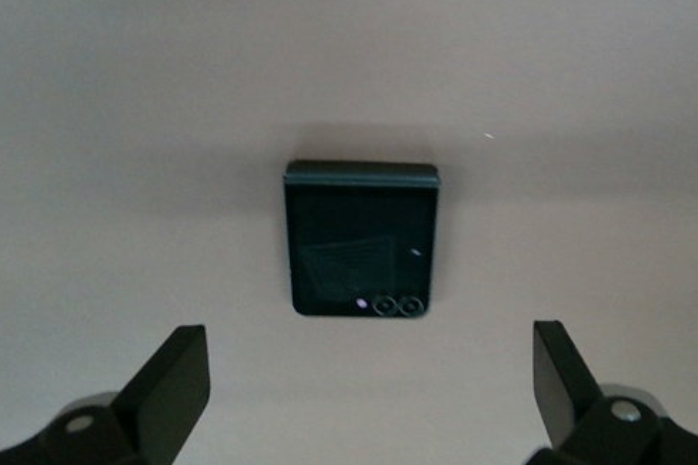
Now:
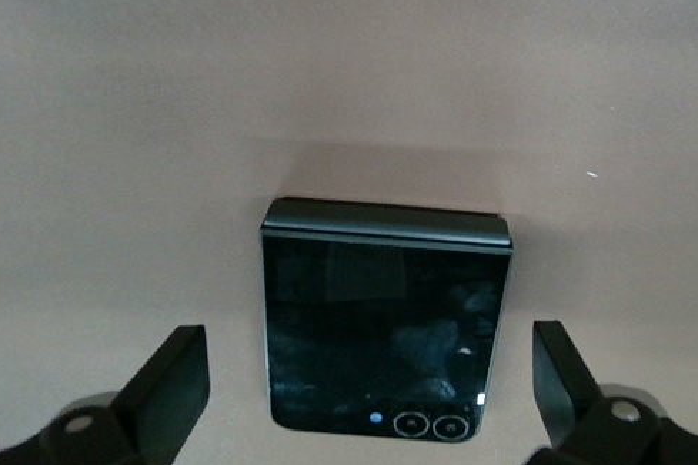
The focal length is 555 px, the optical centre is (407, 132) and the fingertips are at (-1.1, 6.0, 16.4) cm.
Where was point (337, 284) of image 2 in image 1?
[334, 213]
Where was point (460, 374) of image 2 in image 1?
[414, 269]
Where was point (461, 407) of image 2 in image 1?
[416, 291]
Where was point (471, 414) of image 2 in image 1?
[424, 296]
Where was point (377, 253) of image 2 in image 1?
[358, 191]
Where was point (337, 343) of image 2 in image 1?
[334, 252]
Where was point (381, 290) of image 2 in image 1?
[361, 215]
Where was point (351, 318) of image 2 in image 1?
[342, 235]
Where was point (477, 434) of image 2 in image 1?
[431, 316]
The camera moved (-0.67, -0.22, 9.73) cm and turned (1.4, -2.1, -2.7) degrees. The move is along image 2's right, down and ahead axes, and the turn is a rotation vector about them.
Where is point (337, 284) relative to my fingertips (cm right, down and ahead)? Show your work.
In image 1: (334, 213)
Lens distortion: small
With the camera's turn undone = (334, 213) rotated by (-1.4, 2.1, 2.7) degrees = (350, 223)
Parallax in y = 223 - 284 = -61 px
Pixels from centre = 223 - 132 = 91 px
Depth = (focal length * move down - pixels from centre * move ahead) / parallax = (555 * (-0.22) - 91 * 9.73) / (-61) = (-122.1 - 885.43) / (-61) = -1007.53 / (-61) = 16.5 cm
Right of the camera = (x - centre x) * depth / focal length = (337 - 407) * 16.5 / 555 = -2.1 cm
Down from the camera = (y - centre y) * depth / focal length = (284 - 132) * 16.5 / 555 = 4.5 cm
Offset = (right, down, depth) - fingertips = (-2.1, 4.5, 16.5) - (-1.1, 6.0, 16.4) = (-1.0, -1.5, 0.1) cm
If I closed now, would that point be between the fingertips? maybe
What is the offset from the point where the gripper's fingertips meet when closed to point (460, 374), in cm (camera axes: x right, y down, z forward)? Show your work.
In image 1: (414, 269)
Lens distortion: small
With the camera's turn undone = (414, 269) rotated by (-1.4, 2.1, 2.7) degrees = (428, 284)
Parallax in y = 284 - 374 = -90 px
Pixels from centre = 284 - 132 = 152 px
Depth = (focal length * move down - pixels from centre * move ahead) / parallax = (555 * (-0.22) - 152 * 9.73) / (-90) = (-122.1 - 1478.96) / (-90) = -1601.06 / (-90) = 17.8 cm
Right of the camera = (x - centre x) * depth / focal length = (460 - 407) * 17.8 / 555 = 1.7 cm
Down from the camera = (y - centre y) * depth / focal length = (374 - 132) * 17.8 / 555 = 7.8 cm
Offset = (right, down, depth) - fingertips = (1.7, 7.8, 17.8) - (-1.1, 6.0, 16.4) = (2.8, 1.8, 1.4) cm
If I closed now, would that point be between the fingertips? no
